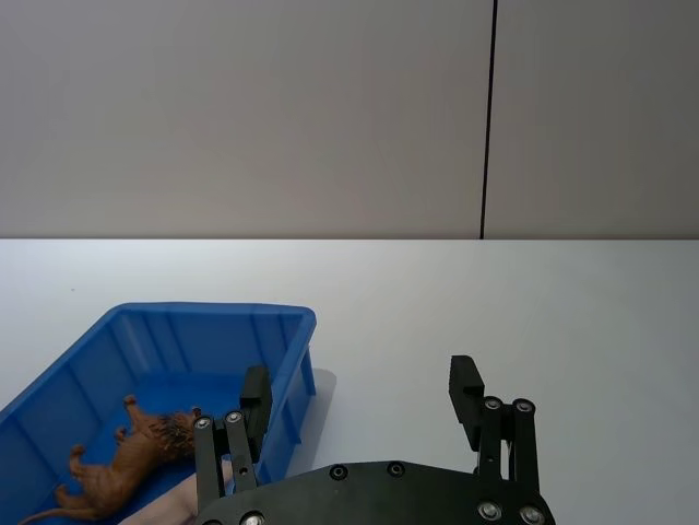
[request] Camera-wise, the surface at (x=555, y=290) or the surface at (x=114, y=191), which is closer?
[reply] surface at (x=555, y=290)
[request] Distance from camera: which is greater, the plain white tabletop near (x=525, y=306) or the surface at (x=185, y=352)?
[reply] plain white tabletop near (x=525, y=306)
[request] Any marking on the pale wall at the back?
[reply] A thin dark near-vertical line
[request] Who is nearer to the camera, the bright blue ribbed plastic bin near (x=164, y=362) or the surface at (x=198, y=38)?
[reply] bright blue ribbed plastic bin near (x=164, y=362)
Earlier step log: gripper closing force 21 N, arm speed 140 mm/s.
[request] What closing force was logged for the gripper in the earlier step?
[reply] 21 N
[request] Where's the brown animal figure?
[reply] It's lying inside the blue bin.
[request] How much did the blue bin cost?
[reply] Can't tell the price of the bin from a photo.
